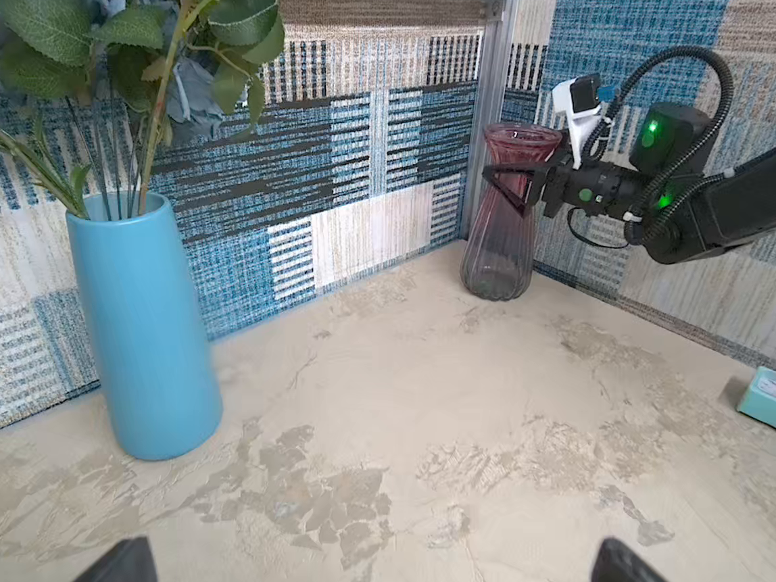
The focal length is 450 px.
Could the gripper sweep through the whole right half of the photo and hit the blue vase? no
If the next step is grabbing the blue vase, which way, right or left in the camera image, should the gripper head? left
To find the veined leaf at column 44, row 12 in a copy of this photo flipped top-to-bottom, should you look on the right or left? left
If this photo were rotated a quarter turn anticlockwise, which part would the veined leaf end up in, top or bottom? bottom
